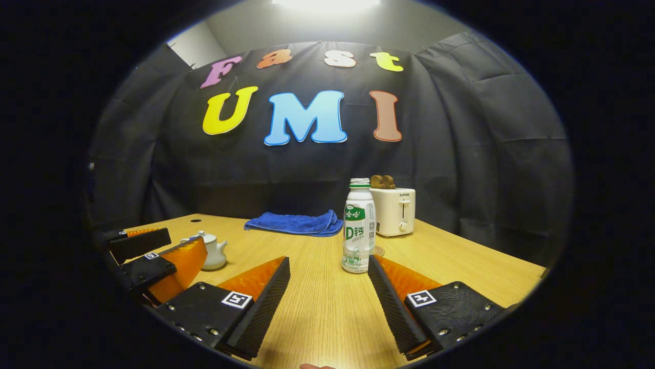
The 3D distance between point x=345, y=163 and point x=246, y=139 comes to 17 inches.
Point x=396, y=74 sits 23 inches from the camera.
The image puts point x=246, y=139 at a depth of 24 inches.
